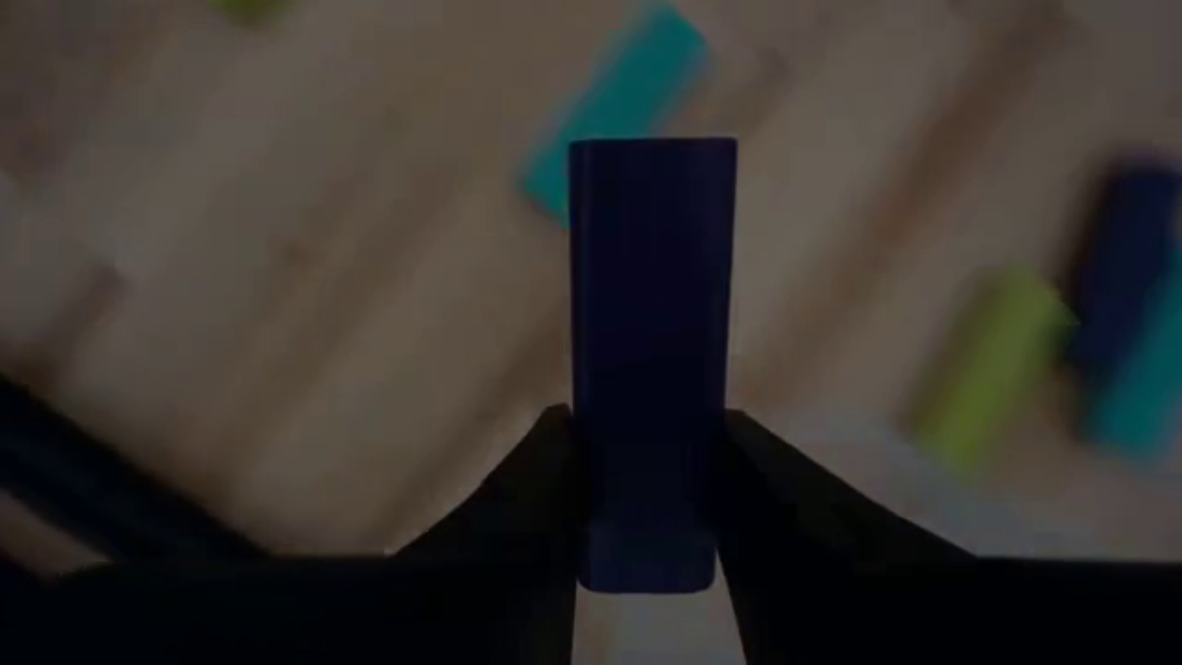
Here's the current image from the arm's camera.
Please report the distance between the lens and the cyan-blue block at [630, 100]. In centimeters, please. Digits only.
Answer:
20.7
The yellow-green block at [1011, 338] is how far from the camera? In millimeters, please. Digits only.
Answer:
213
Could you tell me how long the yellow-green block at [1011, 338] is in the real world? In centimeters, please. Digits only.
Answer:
7.2
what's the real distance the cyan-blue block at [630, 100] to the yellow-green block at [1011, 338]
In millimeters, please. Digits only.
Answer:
160
